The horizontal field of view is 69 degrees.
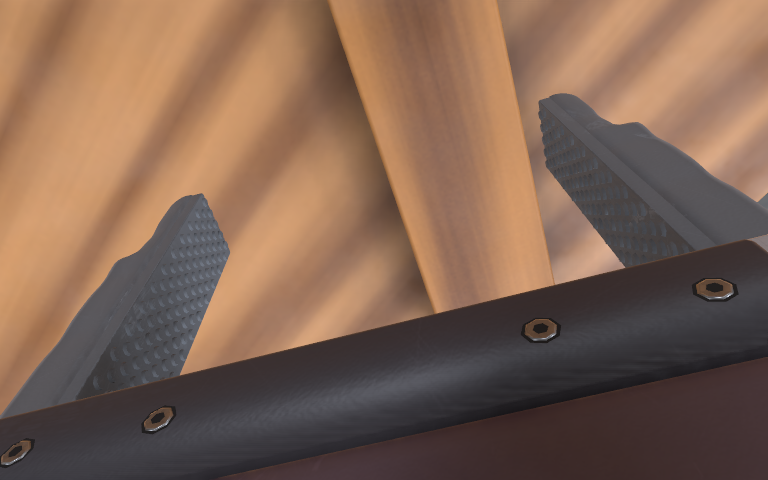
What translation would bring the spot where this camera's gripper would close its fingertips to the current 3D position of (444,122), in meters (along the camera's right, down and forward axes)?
(0.028, -0.028, 0.043)

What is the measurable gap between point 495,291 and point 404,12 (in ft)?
0.438

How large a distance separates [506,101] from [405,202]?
0.059 metres

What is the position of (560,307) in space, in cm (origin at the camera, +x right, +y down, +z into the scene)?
(2.2, 0.9, 7.1)

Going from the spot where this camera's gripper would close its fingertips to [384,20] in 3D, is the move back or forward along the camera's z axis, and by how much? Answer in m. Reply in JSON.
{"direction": "forward", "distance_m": 0.024}

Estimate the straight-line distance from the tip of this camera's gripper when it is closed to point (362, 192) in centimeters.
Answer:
9.6

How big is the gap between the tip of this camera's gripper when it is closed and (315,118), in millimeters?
90

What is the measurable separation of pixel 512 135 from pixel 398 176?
50 mm

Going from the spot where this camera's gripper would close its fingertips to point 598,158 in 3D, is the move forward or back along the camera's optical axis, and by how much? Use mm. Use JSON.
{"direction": "back", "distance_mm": 56}

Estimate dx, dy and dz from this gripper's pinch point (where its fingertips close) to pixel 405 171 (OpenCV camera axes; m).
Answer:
(0.012, -0.009, 0.053)

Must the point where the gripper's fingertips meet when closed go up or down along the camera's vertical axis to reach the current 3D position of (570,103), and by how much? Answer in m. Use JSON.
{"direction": "up", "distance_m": 0.020}

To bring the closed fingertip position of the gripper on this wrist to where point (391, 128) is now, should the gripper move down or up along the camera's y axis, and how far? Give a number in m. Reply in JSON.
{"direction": "up", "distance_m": 0.026}

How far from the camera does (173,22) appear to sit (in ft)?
0.783

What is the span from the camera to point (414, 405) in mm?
63

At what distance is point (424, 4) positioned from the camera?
0.677 ft

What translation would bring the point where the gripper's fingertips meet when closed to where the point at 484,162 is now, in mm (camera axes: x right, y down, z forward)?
(45, -13, 52)

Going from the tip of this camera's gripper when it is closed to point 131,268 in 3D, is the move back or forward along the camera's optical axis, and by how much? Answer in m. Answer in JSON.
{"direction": "back", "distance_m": 0.040}

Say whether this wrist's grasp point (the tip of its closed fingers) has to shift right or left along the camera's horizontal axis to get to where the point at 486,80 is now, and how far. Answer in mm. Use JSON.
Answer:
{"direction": "right", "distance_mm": 43}

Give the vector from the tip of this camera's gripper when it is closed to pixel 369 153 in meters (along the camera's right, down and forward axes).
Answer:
(-0.004, -0.022, 0.085)

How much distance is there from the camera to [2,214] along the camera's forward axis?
0.915 ft
